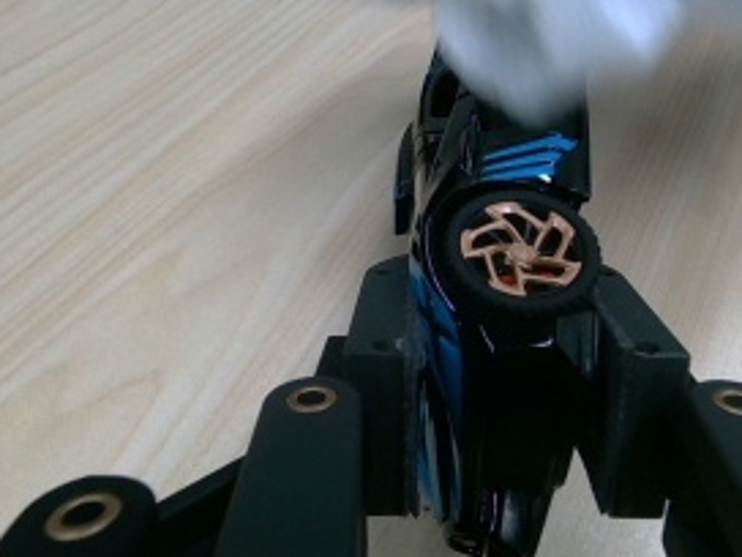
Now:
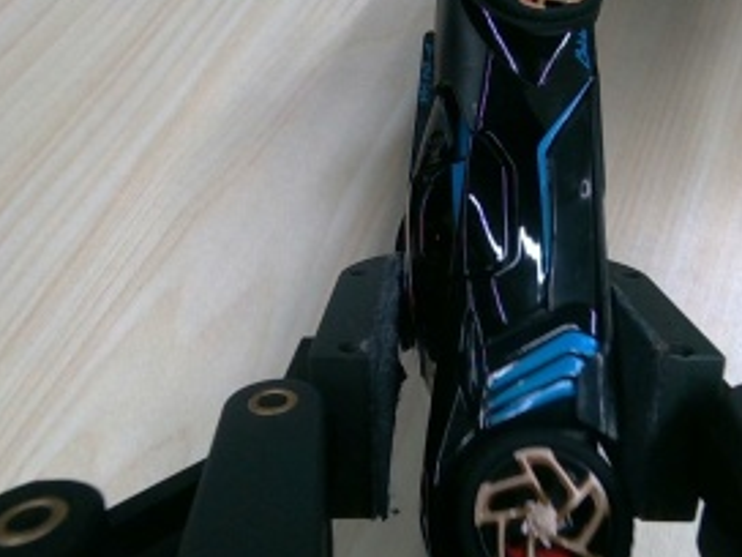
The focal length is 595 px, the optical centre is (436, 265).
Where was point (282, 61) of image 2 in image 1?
[307, 88]
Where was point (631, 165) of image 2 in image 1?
[614, 188]
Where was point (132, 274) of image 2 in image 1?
[138, 236]
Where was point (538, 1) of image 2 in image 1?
moved
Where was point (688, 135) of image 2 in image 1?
[668, 169]
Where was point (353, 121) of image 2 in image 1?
[363, 135]
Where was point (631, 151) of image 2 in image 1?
[615, 177]
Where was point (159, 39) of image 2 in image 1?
[203, 64]
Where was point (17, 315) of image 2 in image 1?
[22, 261]
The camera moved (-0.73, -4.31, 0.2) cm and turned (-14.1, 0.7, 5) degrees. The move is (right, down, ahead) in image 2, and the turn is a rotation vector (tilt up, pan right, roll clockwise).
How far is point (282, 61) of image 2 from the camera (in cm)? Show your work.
Same point in image 1: (307, 88)
Lens distortion: small
Without the rotation = (307, 88) rotated by (14.1, -0.7, -5) degrees = (261, -74)
Disparity in y = -74 − 61 = -135 px
Pixels from centre = -74 − 265 = -339 px
Depth = (focal length × move down − pixels from centre × move ahead) / disparity = (595 × (-4.31) − (-339) × 0.2) / (-135) = (-2564.45 − (-67.8)) / (-135) = -2496.65 / (-135) = 18.5 cm
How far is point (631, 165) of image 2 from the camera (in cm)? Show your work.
Same point in image 1: (614, 188)
Lens distortion: small
Without the rotation = (614, 188) rotated by (14.1, -0.7, -5) degrees = (604, 15)
Disparity in y = 15 − 165 = -150 px
Pixels from centre = 15 − 265 = -250 px
Depth = (focal length × move down − pixels from centre × move ahead) / disparity = (595 × (-4.31) − (-250) × 0.2) / (-150) = (-2564.45 − (-50)) / (-150) = -2514.45 / (-150) = 16.8 cm
